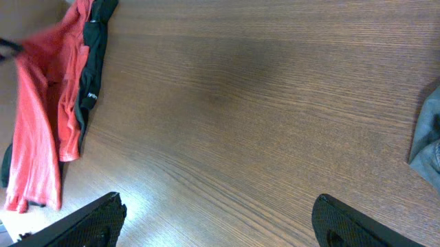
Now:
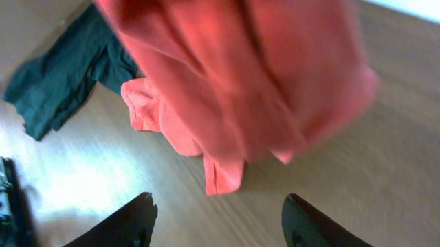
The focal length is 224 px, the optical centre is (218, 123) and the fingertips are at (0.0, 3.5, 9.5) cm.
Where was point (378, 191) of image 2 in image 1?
[304, 111]
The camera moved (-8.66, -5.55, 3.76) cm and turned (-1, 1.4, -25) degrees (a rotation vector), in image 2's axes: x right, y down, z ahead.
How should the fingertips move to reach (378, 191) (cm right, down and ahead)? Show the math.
Same point in image 1: (304, 111)
Lens distortion: small
Without the rotation = (304, 111) rotated by (1, -1.4, 25) degrees = (296, 143)
Shift in x = 296 − 378 = -82 px
Pixels from centre = 296 − 218 = 78 px
Depth = (focal length × move right − pixels from centre × move ahead) / shift = (224 × (-8.66) − 78 × 3.76) / (-82) = (-1939.84 − 293.28) / (-82) = -2233.12 / (-82) = 27.2 cm
Right of the camera ≈ 19.8 cm
Down from the camera ≈ 8.4 cm
From the fingertips = (right, down, depth) − fingertips = (19.8, 8.4, 27.2) − (0.0, 3.5, 9.5) = (19.8, 4.9, 17.7) cm
Is that point where the fingertips would close? no
